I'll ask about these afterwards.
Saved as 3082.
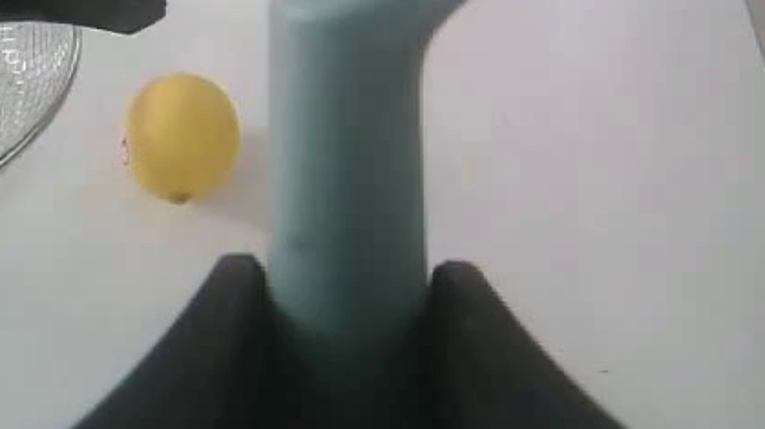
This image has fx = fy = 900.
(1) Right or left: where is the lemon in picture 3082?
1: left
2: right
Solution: 1: left
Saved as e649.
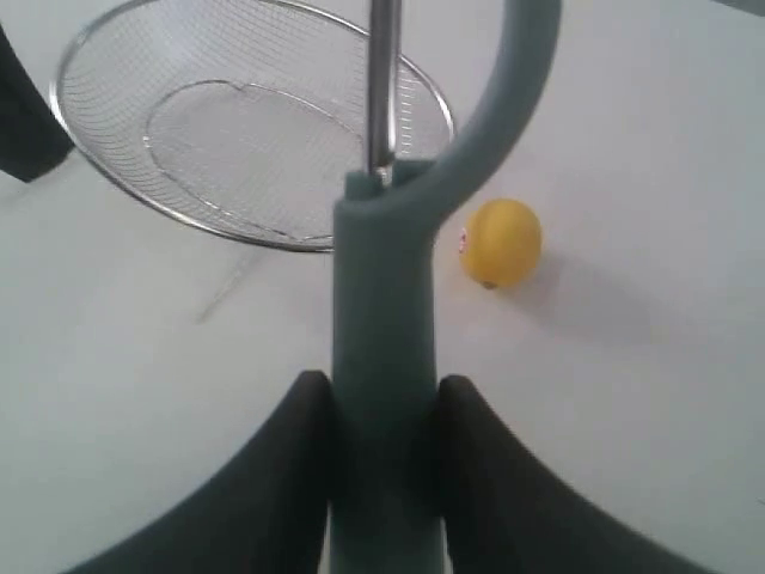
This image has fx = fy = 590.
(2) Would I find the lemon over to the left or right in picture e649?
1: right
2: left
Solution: 1: right
